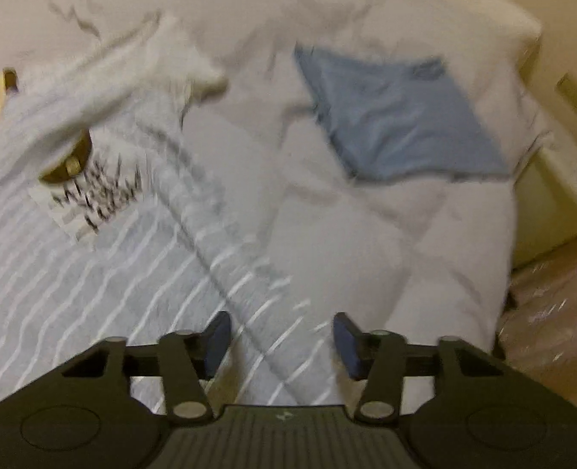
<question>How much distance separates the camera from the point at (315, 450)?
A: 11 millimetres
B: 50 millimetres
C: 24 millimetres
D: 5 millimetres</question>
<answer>B</answer>
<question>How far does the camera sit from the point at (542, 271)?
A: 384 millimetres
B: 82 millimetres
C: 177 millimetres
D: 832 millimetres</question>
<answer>D</answer>
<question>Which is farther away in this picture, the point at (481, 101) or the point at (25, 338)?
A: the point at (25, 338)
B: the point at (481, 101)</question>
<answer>B</answer>
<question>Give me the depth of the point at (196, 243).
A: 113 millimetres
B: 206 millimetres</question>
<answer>B</answer>
